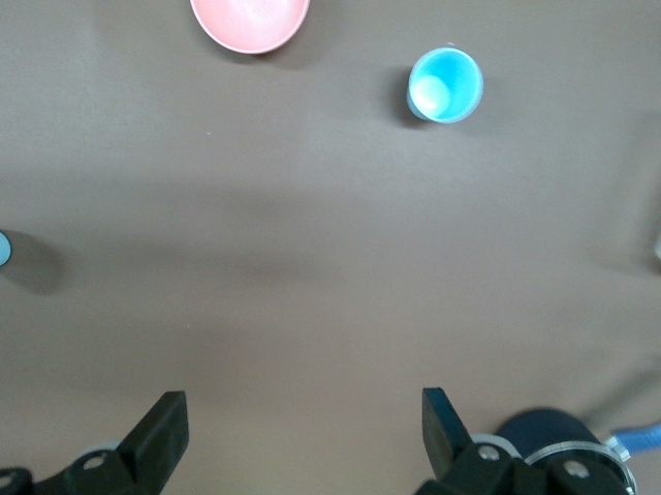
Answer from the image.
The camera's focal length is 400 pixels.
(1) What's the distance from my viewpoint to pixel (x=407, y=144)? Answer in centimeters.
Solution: 52.3cm.
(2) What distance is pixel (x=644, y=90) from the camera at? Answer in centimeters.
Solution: 50.0cm.
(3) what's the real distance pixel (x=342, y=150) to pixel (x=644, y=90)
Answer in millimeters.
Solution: 389mm.
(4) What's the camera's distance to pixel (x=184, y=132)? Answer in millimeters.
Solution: 525mm.
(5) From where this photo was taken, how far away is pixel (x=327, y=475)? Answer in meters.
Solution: 0.635m.
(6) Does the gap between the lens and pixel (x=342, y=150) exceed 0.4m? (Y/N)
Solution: Y.
